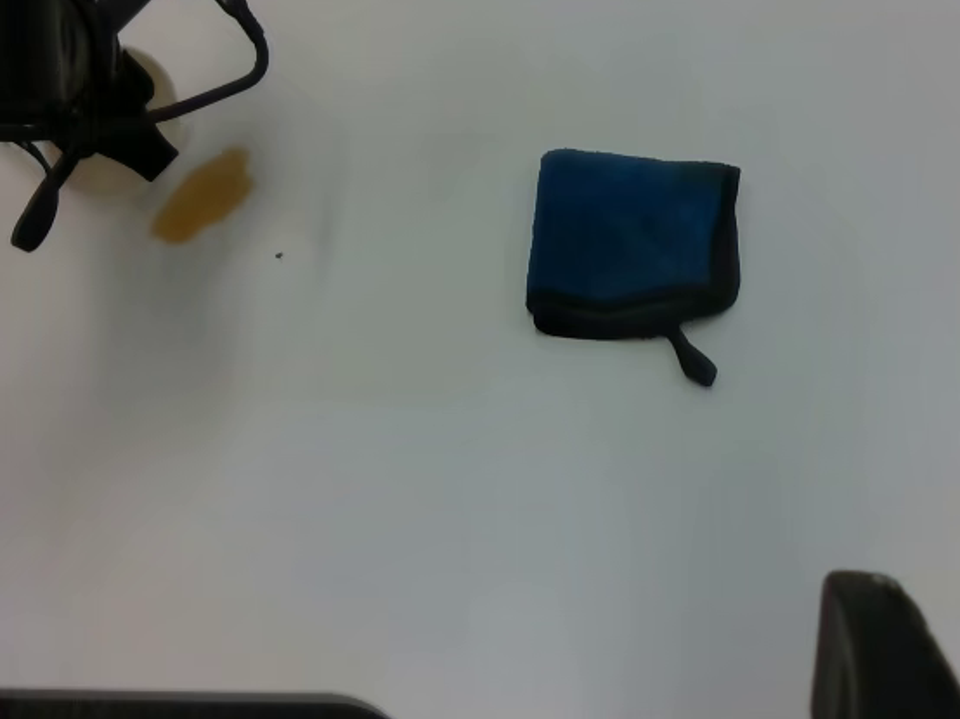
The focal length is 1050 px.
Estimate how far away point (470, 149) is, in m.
0.643
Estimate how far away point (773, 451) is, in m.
0.530
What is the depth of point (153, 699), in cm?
47.3
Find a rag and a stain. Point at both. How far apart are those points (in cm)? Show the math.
Rag: at (633, 243), depth ≈ 58.2 cm
Stain: at (200, 196), depth ≈ 62.9 cm
Difference in the image plane ≈ 25.5 cm
Depth difference = 62.9 - 58.2 = 4.7 cm
Straight-line distance = √(difference in the image plane² + depth difference²) = √(25.5² + 4.7²) = 25.9 cm
